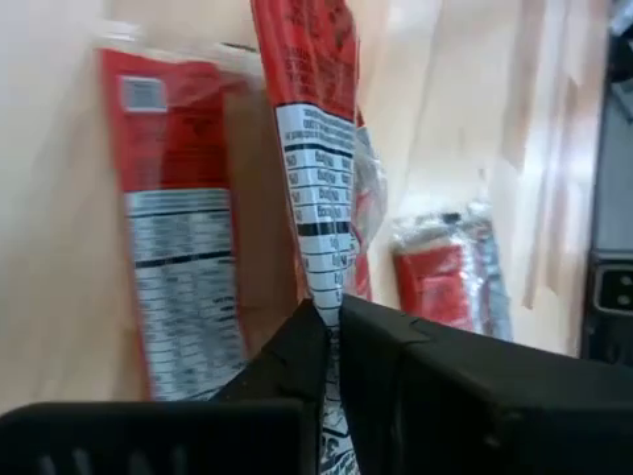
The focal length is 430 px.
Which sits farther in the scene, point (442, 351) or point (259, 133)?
point (259, 133)

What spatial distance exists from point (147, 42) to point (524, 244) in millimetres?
321

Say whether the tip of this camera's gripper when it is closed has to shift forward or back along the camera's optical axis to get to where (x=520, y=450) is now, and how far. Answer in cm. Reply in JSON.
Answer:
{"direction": "back", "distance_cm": 7.2}

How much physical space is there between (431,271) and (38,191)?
0.661 feet

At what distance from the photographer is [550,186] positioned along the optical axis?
0.40 meters

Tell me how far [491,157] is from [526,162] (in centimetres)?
5.9

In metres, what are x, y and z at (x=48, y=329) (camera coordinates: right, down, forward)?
(-0.095, 0.032, 0.142)

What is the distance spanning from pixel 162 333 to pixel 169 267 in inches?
1.01

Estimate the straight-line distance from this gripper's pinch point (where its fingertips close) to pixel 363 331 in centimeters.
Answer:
3.0

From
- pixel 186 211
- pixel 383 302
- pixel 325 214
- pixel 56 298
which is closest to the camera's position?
pixel 325 214

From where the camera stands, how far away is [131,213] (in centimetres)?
15.8

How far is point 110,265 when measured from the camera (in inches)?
6.13

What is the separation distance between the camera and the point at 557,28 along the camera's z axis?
43.1cm

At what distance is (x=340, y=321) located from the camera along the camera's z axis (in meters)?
0.09

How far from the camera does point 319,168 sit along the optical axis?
10.1 centimetres

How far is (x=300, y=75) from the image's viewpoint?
0.10m

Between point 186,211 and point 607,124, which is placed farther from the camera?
point 607,124

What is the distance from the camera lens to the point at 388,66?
26.2 cm

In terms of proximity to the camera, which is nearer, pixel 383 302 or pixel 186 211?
pixel 186 211

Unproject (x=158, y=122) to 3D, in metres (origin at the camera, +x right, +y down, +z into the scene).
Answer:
(-0.063, -0.046, 0.165)

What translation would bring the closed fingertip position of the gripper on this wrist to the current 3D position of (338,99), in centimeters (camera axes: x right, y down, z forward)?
(0.3, -5.6, 0.2)

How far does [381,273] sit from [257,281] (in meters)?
0.09

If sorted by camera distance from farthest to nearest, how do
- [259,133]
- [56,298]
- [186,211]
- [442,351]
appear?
[259,133] → [186,211] → [56,298] → [442,351]

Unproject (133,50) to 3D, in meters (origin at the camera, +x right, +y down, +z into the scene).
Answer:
(-0.072, -0.073, 0.163)

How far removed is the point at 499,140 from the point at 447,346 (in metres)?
0.32

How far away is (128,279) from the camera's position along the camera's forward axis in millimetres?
160

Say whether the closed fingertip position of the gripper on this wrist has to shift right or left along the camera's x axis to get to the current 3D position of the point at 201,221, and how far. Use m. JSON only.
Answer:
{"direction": "left", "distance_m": 0.050}
